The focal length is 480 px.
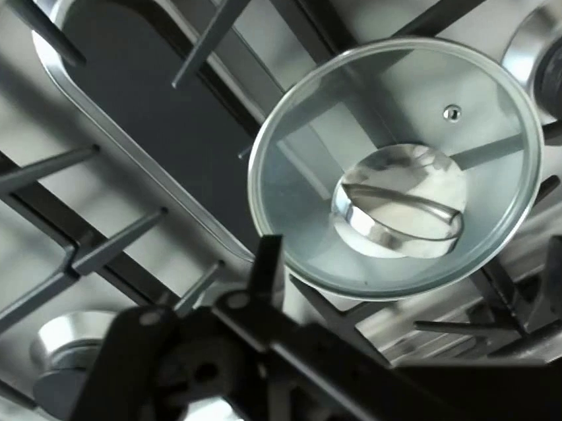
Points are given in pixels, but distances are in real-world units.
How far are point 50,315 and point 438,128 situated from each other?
1.075 feet

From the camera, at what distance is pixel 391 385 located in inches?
3.12

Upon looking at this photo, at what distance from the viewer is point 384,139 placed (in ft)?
0.93

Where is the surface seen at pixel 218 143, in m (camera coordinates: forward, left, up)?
(0.324, 0.041, 0.044)

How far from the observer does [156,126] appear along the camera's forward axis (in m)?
0.32

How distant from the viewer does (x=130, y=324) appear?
108mm

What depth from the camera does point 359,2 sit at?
272 mm

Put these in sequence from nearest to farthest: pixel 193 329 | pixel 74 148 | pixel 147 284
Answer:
pixel 193 329 → pixel 74 148 → pixel 147 284

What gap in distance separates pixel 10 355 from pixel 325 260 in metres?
0.29

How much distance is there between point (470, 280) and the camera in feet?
1.23

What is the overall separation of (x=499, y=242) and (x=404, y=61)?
0.12 metres

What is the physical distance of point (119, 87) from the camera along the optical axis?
0.30 m

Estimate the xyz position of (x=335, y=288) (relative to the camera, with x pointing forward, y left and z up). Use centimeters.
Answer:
(31.5, -3.6, -5.1)

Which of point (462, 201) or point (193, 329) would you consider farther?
point (462, 201)

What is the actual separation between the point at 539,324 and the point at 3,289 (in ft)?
1.31

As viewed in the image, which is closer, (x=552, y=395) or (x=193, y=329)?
(x=552, y=395)

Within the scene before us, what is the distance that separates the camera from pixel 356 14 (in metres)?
0.27

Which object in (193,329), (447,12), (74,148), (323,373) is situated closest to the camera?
(323,373)

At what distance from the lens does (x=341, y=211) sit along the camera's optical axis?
0.26 meters

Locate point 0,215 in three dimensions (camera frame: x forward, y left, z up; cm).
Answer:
(34.4, 18.8, -0.3)

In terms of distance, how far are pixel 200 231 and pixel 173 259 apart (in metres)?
0.04

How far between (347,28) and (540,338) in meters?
0.27

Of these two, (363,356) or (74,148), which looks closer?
(363,356)
